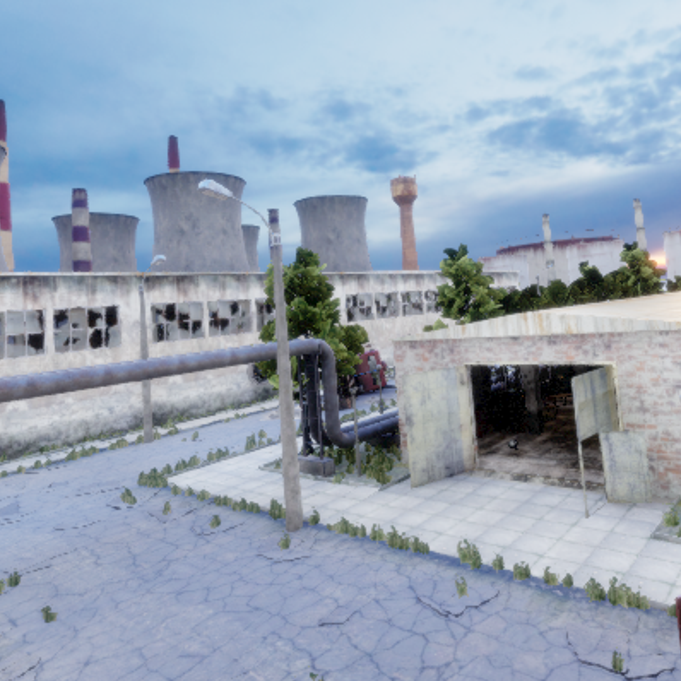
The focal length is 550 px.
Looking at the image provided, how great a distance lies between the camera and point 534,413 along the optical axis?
80.3 feet

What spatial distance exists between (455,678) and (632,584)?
465 centimetres

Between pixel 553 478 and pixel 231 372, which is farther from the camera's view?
pixel 231 372

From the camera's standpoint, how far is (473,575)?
13269 millimetres

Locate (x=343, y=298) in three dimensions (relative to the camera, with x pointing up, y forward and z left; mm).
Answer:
(4034, 50812, -523)

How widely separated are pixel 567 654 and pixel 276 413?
30.0m

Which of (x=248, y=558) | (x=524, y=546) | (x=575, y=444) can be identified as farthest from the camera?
(x=575, y=444)

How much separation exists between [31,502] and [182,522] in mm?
8405

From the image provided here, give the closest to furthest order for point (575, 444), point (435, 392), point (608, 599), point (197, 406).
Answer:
point (608, 599) < point (435, 392) < point (575, 444) < point (197, 406)

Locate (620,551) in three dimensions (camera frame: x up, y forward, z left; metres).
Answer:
(-5.08, 13.22, -6.84)

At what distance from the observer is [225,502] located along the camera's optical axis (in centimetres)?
2080

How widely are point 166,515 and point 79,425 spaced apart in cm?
1787

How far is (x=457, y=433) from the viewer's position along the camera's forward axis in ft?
66.6

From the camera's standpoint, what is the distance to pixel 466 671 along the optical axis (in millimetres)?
10093

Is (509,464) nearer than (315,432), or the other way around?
(509,464)

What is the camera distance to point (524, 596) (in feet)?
39.6

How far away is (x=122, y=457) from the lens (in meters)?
30.8

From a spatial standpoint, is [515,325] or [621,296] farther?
[621,296]

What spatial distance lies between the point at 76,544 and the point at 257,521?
17.6 ft

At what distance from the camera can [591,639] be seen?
406 inches

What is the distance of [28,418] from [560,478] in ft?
94.6

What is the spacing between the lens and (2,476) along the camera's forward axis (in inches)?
1165

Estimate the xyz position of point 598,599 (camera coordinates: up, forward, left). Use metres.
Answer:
(-5.27, 11.40, -5.35)
